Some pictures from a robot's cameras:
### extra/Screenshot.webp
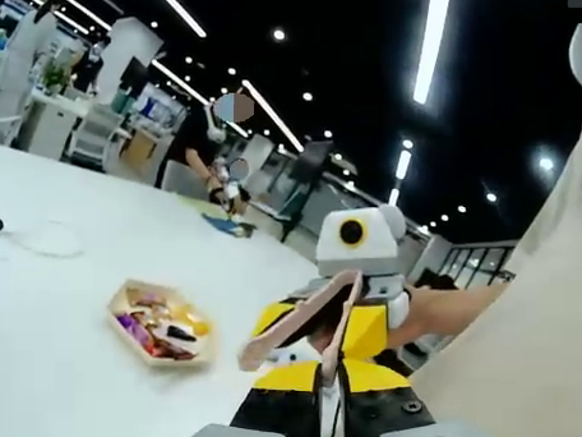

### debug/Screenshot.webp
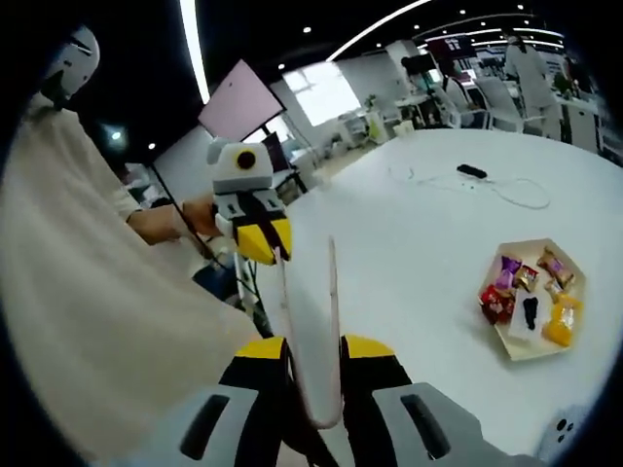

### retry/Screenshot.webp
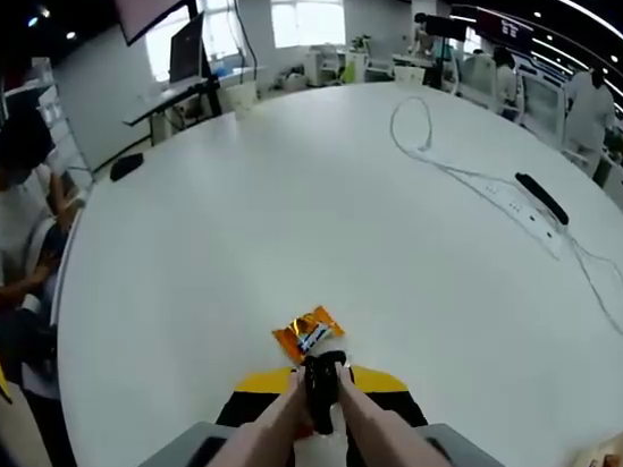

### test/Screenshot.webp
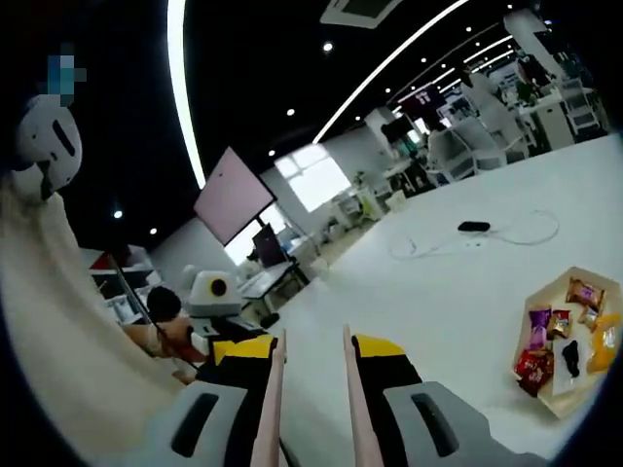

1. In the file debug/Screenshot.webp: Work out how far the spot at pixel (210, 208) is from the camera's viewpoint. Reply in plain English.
The camera is 0.26 m from the spot at pixel (210, 208).
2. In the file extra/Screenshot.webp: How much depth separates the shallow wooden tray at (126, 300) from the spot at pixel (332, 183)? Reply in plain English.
It's 5.25 m deeper.
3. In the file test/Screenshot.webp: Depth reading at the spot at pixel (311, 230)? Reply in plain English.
5.23 m or so.
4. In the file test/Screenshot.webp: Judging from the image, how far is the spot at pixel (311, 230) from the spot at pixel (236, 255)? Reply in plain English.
Estimated: 1.96 m.
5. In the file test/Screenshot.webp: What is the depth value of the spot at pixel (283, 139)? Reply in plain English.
Estimated at 4.38 m.
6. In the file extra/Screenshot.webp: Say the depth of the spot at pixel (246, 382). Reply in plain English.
0.40 m from the camera.
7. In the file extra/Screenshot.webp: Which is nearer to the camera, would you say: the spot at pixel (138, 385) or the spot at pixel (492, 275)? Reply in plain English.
The spot at pixel (138, 385) is nearer.
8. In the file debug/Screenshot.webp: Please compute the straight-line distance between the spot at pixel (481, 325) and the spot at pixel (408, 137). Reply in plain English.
Roughly 1.11 m.
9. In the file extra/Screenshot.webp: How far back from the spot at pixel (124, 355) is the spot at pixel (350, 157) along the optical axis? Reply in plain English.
5.19 m.
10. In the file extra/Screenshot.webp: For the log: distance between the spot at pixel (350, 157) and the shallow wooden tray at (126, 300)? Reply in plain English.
Straight line: 5.49 m.
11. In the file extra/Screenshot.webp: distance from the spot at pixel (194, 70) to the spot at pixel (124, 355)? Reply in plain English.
About 6.02 m.
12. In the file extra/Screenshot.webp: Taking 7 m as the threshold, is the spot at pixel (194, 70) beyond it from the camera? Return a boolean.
false
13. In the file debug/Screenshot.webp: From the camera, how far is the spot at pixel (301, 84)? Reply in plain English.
4.06 m.
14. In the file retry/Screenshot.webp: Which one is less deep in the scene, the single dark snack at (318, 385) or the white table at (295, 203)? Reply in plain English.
That would be the single dark snack.
